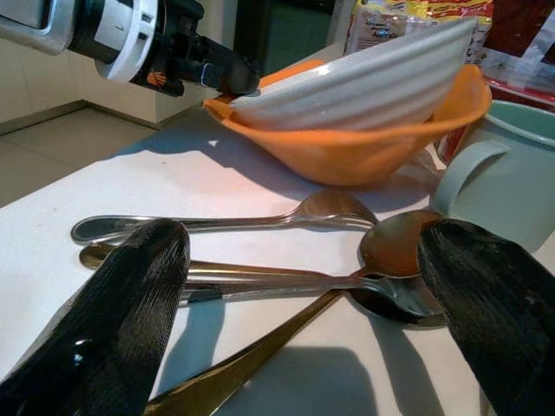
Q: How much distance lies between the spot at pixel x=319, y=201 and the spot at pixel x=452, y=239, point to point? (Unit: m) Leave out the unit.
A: 0.134
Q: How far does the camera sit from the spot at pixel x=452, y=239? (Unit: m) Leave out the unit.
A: 0.085
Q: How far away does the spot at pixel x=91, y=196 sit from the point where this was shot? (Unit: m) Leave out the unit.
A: 0.208
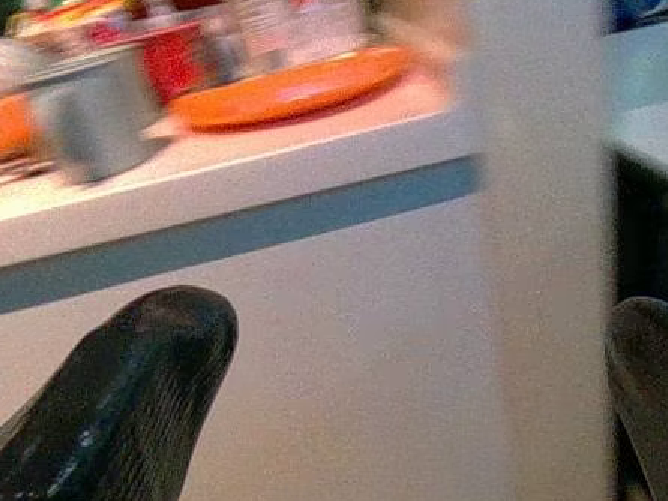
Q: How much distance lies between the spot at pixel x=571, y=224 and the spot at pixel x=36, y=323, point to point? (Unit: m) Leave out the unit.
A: 0.434
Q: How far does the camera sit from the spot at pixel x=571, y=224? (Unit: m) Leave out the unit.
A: 0.477
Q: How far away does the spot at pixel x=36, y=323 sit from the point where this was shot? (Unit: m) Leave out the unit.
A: 0.496
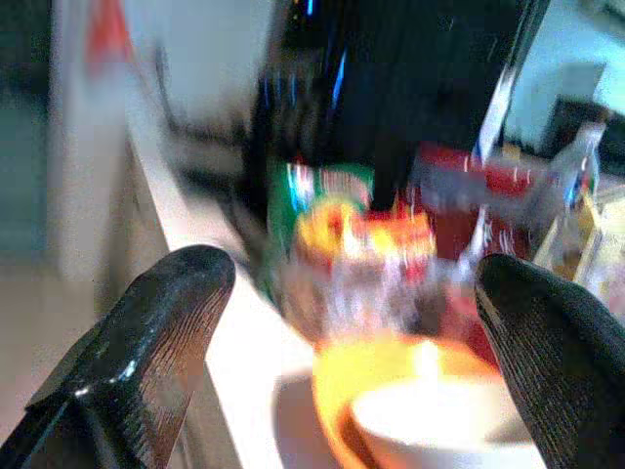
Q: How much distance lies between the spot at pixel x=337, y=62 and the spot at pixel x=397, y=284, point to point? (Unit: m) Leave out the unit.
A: 0.304
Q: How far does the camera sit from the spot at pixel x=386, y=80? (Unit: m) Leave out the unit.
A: 0.537
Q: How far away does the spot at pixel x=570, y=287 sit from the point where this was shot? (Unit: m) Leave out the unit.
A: 0.076
